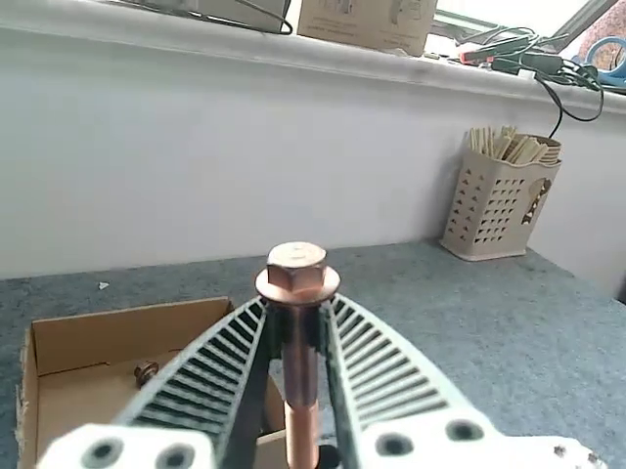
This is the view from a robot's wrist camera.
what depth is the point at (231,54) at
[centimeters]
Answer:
42.5
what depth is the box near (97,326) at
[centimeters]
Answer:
34.4
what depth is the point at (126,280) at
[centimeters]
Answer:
47.5
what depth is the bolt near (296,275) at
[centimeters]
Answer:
10.4
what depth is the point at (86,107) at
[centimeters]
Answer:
40.8
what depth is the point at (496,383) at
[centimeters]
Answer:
42.9
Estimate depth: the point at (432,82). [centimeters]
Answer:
55.3
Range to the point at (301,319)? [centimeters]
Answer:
11.0
